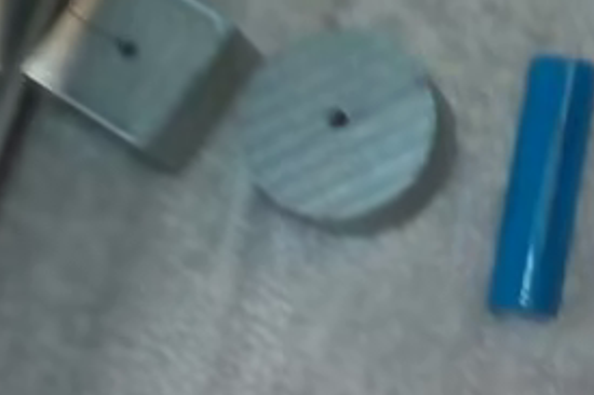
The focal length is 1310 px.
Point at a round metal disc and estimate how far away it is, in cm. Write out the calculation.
Position in the image: (342, 115)
Edge pixels: (247, 156), (444, 107)
Apparent size = √((444 − 247)² + (156 − 107)²) = 203 px
Physical size ≈ 5.0 cm
Distance from the camera = focal length × physical size / apparent size = 1310 × 5.0 / 203 = 32.3 cm
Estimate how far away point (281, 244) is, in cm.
34.3
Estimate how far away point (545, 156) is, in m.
0.32
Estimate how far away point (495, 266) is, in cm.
32.0
